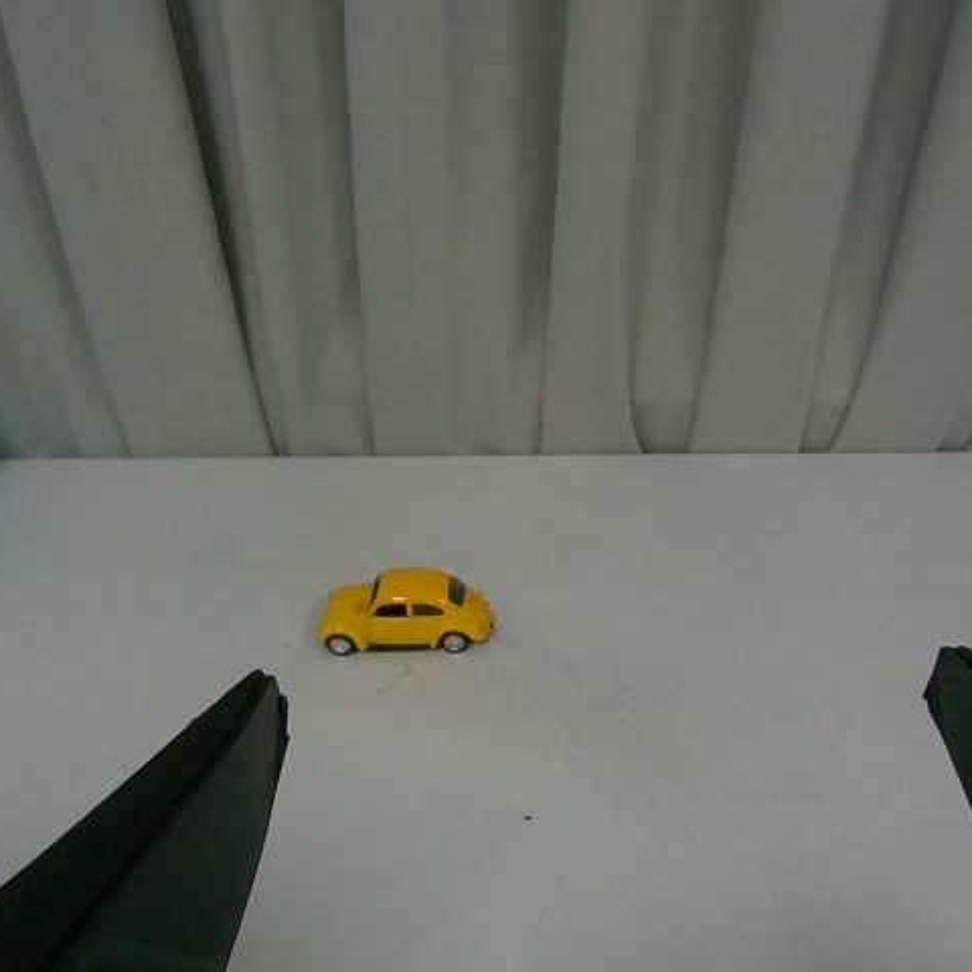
gripper pushed 200 millimeters where it points... still short of the toy at x=414, y=606? Yes.
Which way to the toy at x=414, y=606 from the tool tip, left or right? left
